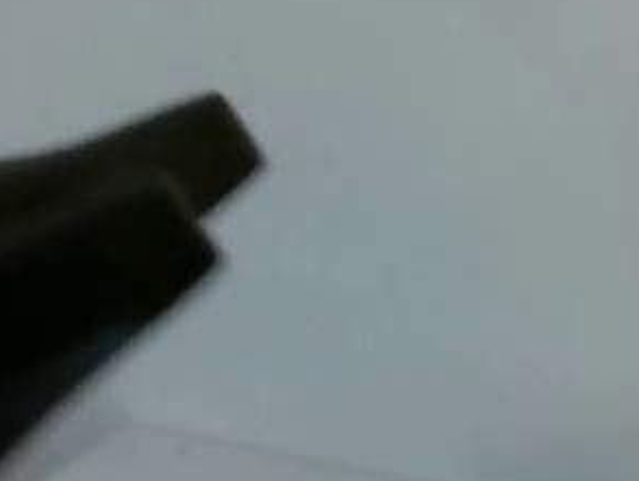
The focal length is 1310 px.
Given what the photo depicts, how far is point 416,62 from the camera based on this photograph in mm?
793

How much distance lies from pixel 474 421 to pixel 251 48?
0.304m

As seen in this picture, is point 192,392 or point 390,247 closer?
point 390,247

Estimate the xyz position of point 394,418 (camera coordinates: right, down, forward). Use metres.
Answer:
(0.057, 0.136, 1.002)

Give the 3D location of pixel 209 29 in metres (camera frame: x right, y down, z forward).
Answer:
(-0.076, -0.146, 0.920)

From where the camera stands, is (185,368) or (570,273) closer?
(570,273)

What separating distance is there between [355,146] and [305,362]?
0.238 meters

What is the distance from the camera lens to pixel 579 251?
77.4 cm

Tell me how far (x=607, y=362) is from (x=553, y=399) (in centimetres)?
6.6

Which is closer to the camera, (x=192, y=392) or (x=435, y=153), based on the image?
(x=435, y=153)

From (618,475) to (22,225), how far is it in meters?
0.680

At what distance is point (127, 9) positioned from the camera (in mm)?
979

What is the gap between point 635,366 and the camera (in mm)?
789

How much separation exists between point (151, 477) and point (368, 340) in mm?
375

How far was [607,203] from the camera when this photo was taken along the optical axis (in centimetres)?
73.8

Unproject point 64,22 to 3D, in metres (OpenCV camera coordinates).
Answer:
(-0.199, -0.169, 1.045)

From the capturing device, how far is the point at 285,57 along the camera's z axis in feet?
2.884

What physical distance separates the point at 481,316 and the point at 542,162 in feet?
0.481

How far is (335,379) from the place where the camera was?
103.1 cm

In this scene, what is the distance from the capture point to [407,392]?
973mm

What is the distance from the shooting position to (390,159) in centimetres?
85.5
